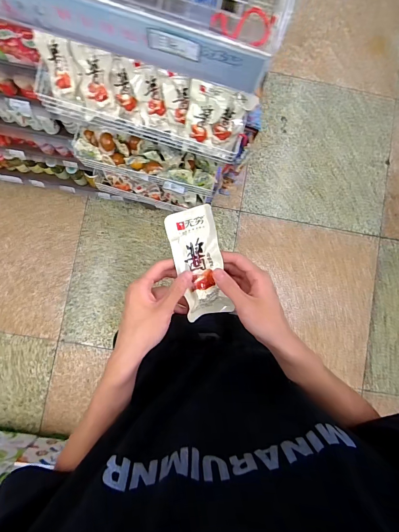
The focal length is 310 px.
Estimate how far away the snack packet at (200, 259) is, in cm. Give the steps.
Endpoints: (186, 209), (212, 313)
Physical span ≈ 15.4 cm
Span in pixels = sqrt((212 - 186)^2 + (313 - 209)^2) = 107 px
Distance from the camera = focal length * physical span / span in pixels = 310 * 15.4 / 107 = 44.6 cm
